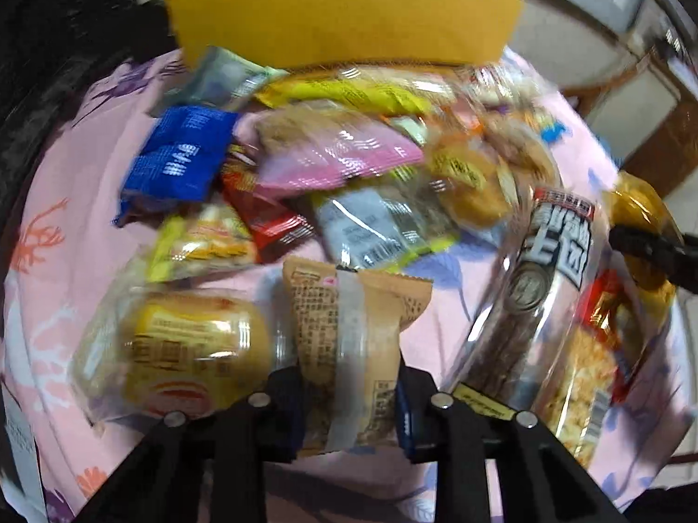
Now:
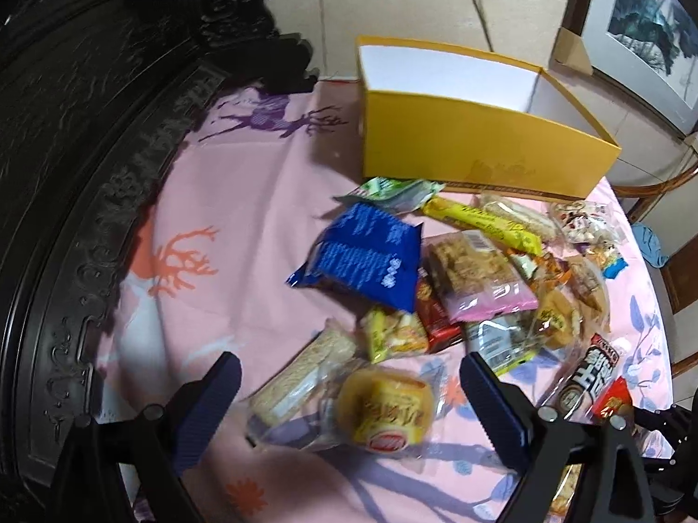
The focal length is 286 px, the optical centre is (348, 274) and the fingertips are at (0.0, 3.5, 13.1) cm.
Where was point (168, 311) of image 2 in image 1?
[23, 291]
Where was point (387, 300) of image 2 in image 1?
[171, 192]
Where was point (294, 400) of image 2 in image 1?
[98, 356]
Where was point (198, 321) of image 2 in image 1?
[45, 293]
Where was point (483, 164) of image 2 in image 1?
[329, 33]
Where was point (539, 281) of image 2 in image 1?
[432, 138]
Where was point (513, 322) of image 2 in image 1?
[393, 196]
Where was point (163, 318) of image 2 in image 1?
[20, 300]
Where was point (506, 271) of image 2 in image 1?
[361, 122]
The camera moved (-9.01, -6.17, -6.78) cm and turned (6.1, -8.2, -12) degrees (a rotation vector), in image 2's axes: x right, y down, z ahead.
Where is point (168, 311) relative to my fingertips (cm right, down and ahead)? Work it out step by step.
Same point in image 1: (23, 291)
Lens distortion: too large to triangulate
Estimated depth ≈ 22.4 cm
Right of the camera ≈ -16.6 cm
Down from the camera ≈ 3.4 cm
From the fingertips = (right, down, depth) − fingertips = (-16.6, 3.4, 22.4) − (0.0, 3.5, 13.1) = (-16.6, -0.1, 9.3) cm
If I closed now, would that point be between the fingertips? no
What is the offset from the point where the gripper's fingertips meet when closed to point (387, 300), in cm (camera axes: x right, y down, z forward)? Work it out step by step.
Same point in image 1: (171, 192)
Lens distortion: too large to triangulate
Estimated depth ≈ 20.1 cm
Right of the camera = (x − centre x) × depth / focal length = (387 − 348) × 20.1 / 286 = 2.7 cm
Down from the camera = (y − centre y) × depth / focal length = (300 − 274) × 20.1 / 286 = 1.8 cm
From the fingertips = (right, down, depth) − fingertips = (2.7, 1.8, 20.1) − (0.0, 3.5, 13.1) = (2.7, -1.7, 7.0) cm
If I closed now, would that point be between the fingertips? no
